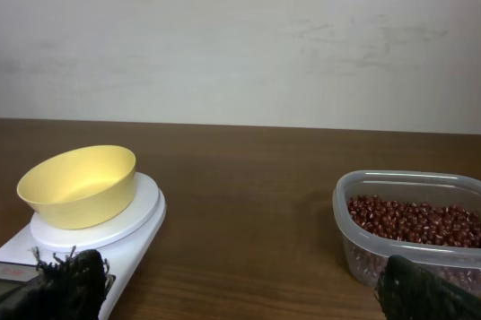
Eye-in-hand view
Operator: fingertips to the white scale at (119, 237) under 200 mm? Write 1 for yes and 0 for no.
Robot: 0
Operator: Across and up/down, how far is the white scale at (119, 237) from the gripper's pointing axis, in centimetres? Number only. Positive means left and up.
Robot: [13.4, -13.0]
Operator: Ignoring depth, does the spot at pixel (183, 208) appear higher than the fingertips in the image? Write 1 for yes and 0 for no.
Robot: 1
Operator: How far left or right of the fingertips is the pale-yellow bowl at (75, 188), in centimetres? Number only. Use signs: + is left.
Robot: 21.4
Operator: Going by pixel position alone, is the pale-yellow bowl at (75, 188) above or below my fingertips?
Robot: above
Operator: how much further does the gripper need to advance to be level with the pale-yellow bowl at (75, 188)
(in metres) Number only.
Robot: 0.241
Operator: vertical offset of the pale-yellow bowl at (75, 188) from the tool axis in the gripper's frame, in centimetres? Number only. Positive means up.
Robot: -11.1
